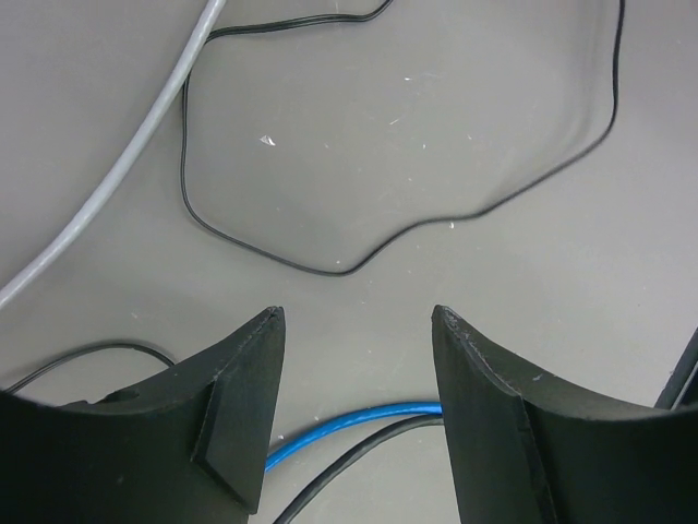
Nearer to camera: the surface at (x=621, y=487), or the surface at (x=260, y=67)? -> the surface at (x=621, y=487)
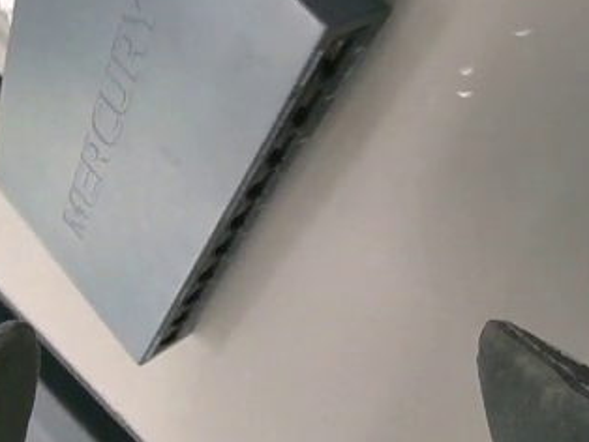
Nearer to camera: the surface at (x=166, y=132), or the surface at (x=471, y=171)? -> the surface at (x=471, y=171)
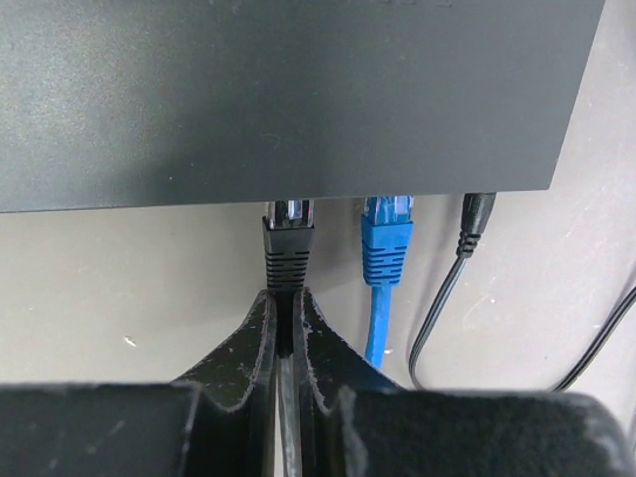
Nearer to camera: the surface at (x=214, y=260), or the surface at (x=185, y=48)? -> the surface at (x=185, y=48)
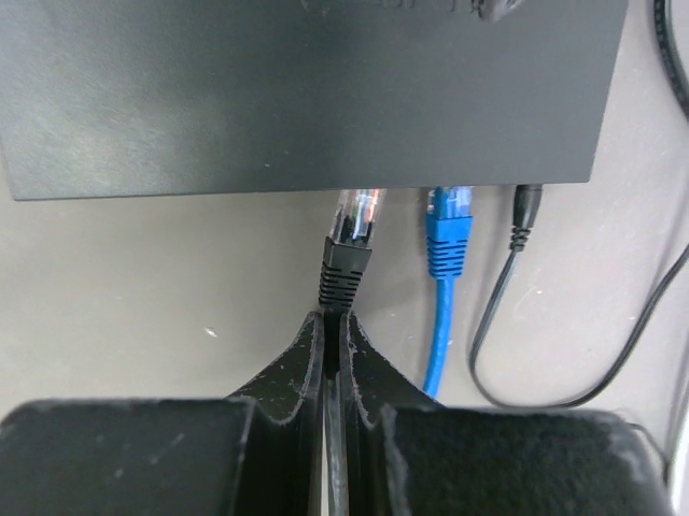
Nearer to camera: the surface at (x=320, y=210), or the surface at (x=238, y=129)? -> the surface at (x=238, y=129)
